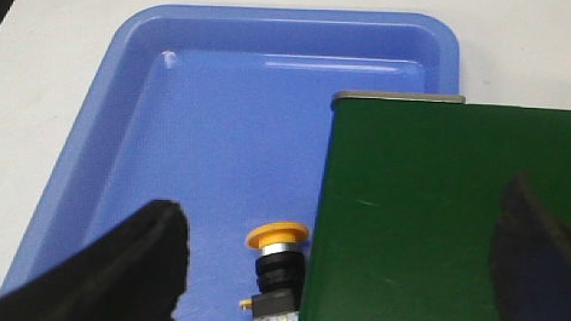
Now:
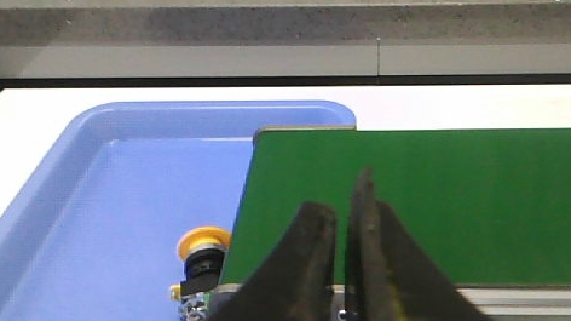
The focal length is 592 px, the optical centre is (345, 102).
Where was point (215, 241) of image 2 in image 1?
[291, 239]
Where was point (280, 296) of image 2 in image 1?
on the gripper
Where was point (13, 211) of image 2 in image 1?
[61, 175]
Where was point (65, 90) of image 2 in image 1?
out of view
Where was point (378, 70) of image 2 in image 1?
out of view
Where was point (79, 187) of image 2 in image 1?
[133, 122]
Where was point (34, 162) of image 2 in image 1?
[81, 79]
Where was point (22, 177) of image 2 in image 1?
[69, 100]
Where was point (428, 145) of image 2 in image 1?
[567, 137]
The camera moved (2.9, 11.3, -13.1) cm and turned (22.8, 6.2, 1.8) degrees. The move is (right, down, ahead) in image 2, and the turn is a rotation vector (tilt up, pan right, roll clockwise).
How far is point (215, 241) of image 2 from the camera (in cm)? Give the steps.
Same point in image 1: (291, 239)
Lens distortion: small
Without the rotation = (291, 239) rotated by (-22.8, -6.2, -1.8) degrees = (216, 539)
Parallax in y = 539 - 241 = 298 px
Pixels from centre = 539 - 102 = 437 px
Depth = (focal length * move down - pixels from centre * move ahead) / parallax = (592 * 11.3 - 437 * (-13.1)) / 298 = (6689.6 - (-5724.7)) / 298 = 12414.3 / 298 = 41.7 cm
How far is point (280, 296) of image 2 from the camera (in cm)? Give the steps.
Same point in image 1: it moves with the camera, so can't triangulate
Estimated depth: about 8.0 cm
